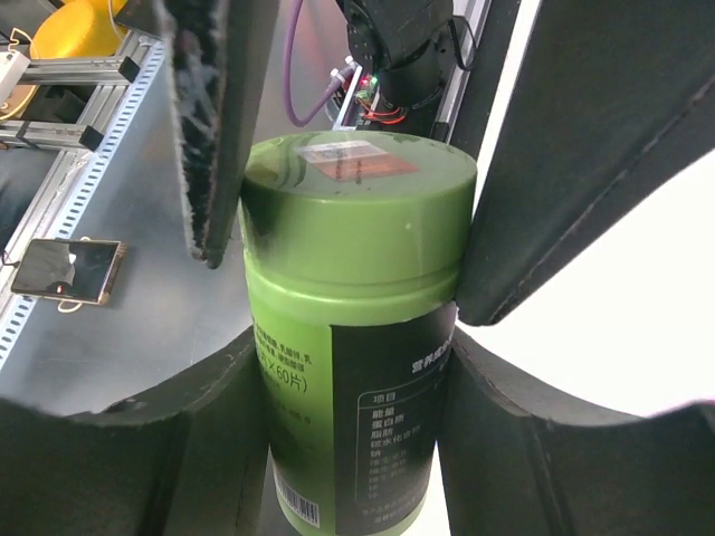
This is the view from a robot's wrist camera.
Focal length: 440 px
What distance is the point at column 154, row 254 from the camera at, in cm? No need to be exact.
51

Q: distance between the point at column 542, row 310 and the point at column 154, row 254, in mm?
420

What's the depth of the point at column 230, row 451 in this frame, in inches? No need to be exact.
3

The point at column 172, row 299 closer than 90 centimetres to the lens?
Yes.

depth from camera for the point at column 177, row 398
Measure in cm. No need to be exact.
8

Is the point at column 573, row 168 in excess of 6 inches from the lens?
No.

